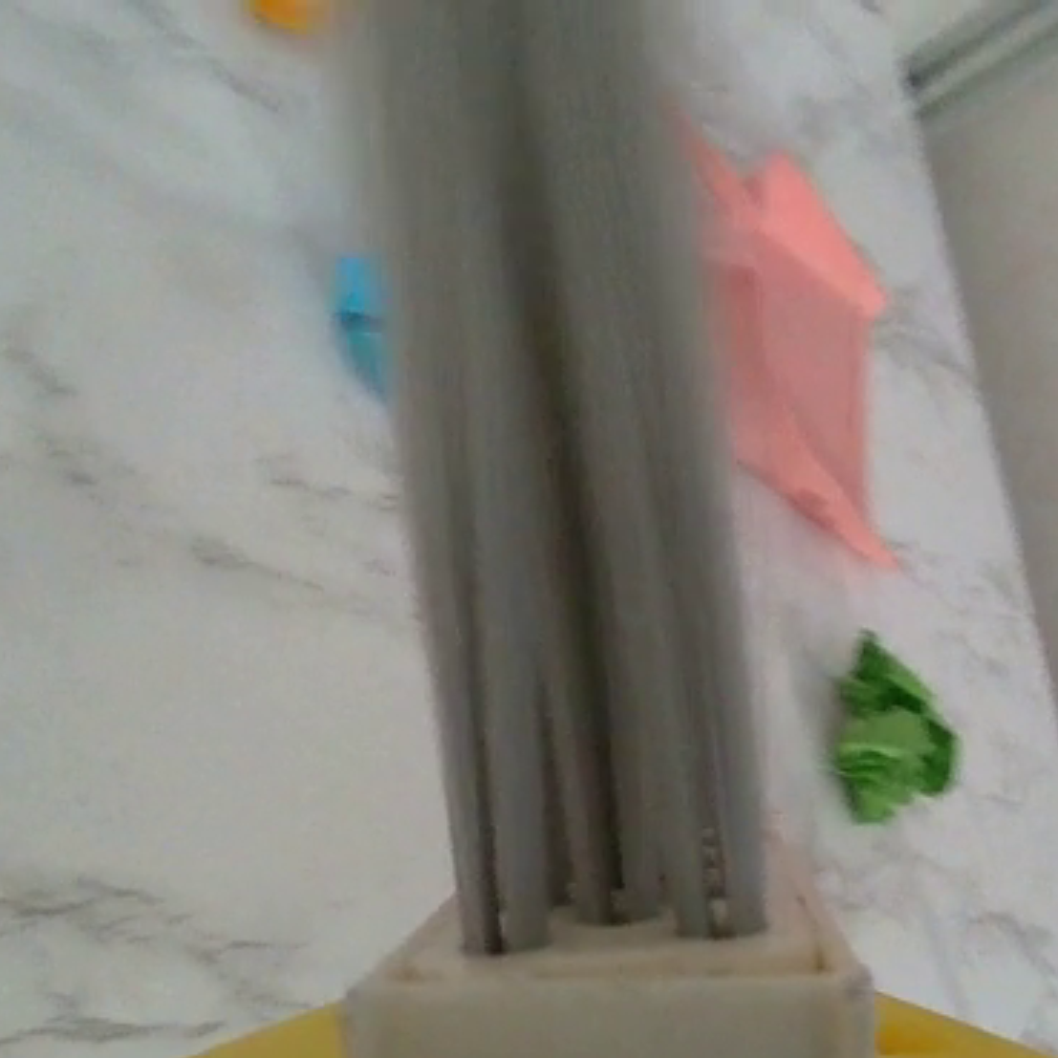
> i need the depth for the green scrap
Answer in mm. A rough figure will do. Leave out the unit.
397
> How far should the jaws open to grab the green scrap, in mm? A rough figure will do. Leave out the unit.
40
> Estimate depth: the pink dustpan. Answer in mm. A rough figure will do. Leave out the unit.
477
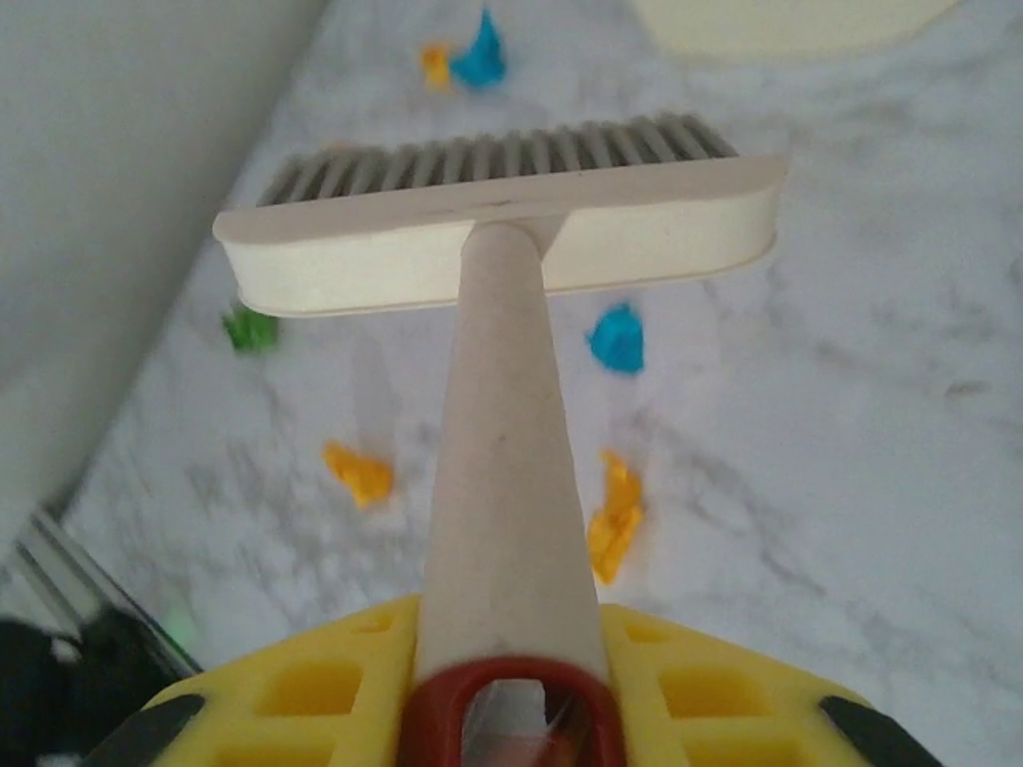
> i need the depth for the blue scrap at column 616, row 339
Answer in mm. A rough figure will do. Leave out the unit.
353
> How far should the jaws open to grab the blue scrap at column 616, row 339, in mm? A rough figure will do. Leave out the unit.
35
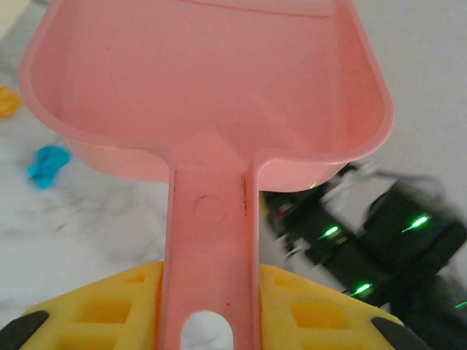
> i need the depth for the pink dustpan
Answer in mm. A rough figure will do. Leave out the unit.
147
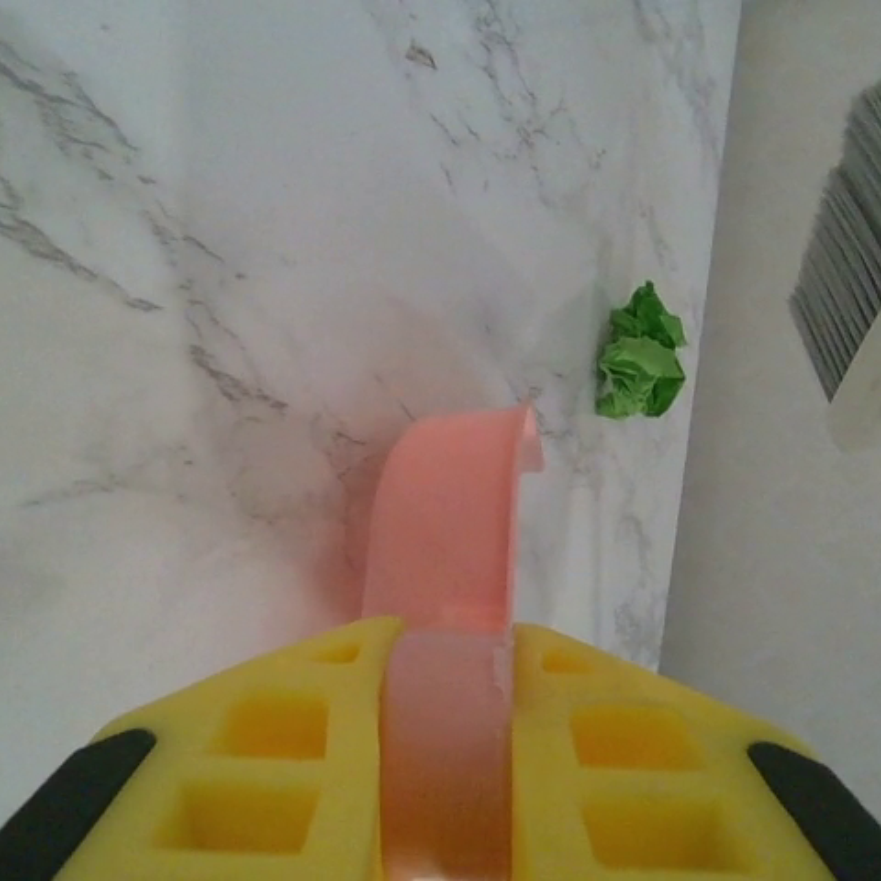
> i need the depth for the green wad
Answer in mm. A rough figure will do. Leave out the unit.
339
